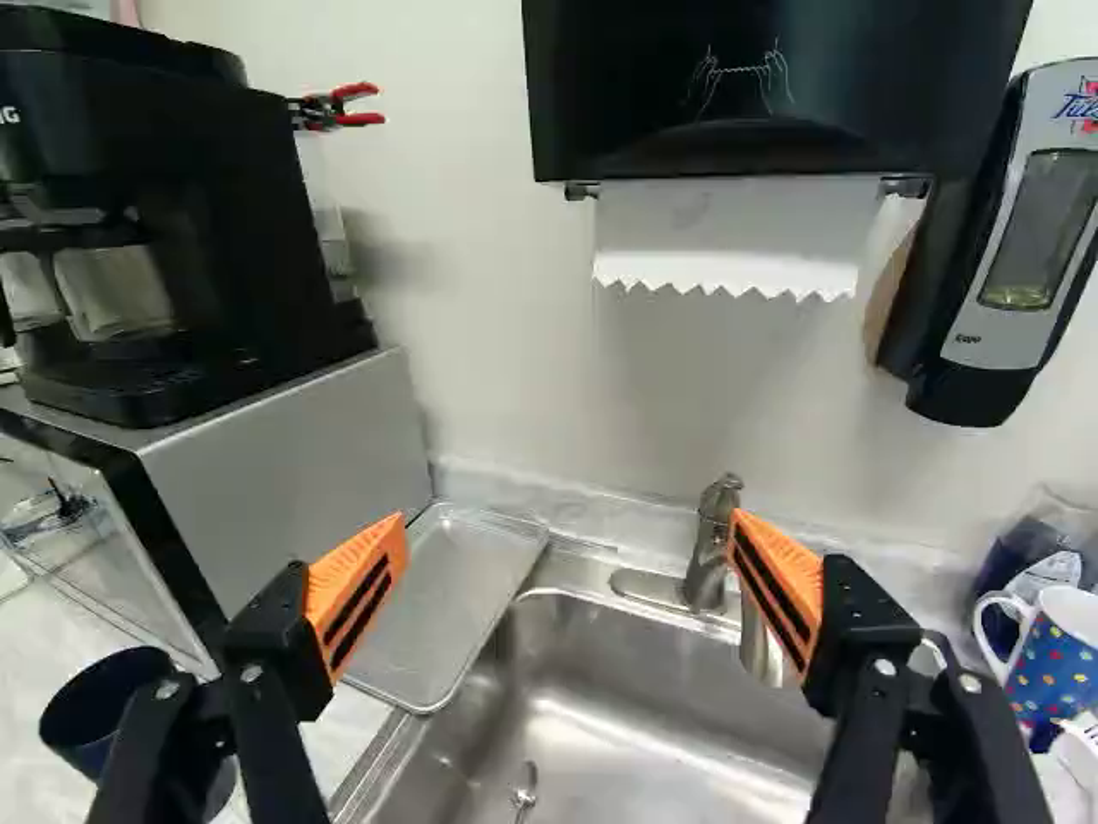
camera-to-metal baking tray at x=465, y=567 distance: 64.4 centimeters
